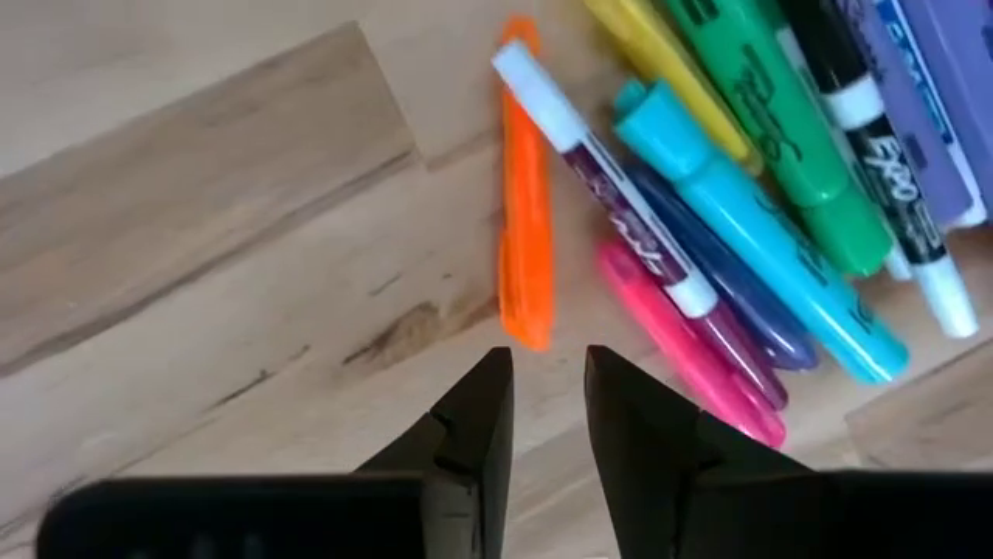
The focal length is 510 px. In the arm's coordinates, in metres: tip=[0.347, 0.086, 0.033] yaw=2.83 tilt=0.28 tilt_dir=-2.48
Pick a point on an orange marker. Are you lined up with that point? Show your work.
Orange marker: at (525, 239)
Spot straight below the gripper: (522, 330)
Offset right in the picture ≈ 0.000 m
Offset up in the picture ≈ 0.025 m
Picture right, in the arm's axes = (cos(yaw), sin(yaw)) = (cos(2.83), sin(2.83)) = (-0.952, 0.307)
Picture up, in the arm's axes = (-sin(yaw), cos(yaw)) = (-0.307, -0.952)
Move = offset right * picture right + offset up * picture up = 0.000 * (-0.952, 0.307) + 0.025 * (-0.307, -0.952) = (-0.008, -0.024) m
Target = tip + move = (0.347, 0.086) + (-0.008, -0.024) = (0.339, 0.062) m
Length of the move = sqrt((-0.008)^2 + (-0.024)^2) = 0.025 m
Lined up (within 0.02 m)? 0.025 >= 0.02, so no
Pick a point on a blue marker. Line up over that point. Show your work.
Blue marker: at (657, 129)
Spot straight below the gripper: (522, 330)
Offset right in the picture ≈ 0.034 m
Offset up in the picture ≈ 0.055 m
Picture right, in the arm's axes = (cos(yaw), sin(yaw)) = (cos(2.83), sin(2.83)) = (-0.952, 0.307)
Picture up, in the arm's axes = (-sin(yaw), cos(yaw)) = (-0.307, -0.952)
Move = offset right * picture right + offset up * picture up = 0.034 * (-0.952, 0.307) + 0.055 * (-0.307, -0.952) = (-0.049, -0.042) m
Target = tip + move = (0.347, 0.086) + (-0.049, -0.042) = (0.298, 0.044) m
Length of the move = sqrt((-0.049)^2 + (-0.042)^2) = 0.065 m
Lined up before moving (within 0.02 m)? 0.065 >= 0.02, so no
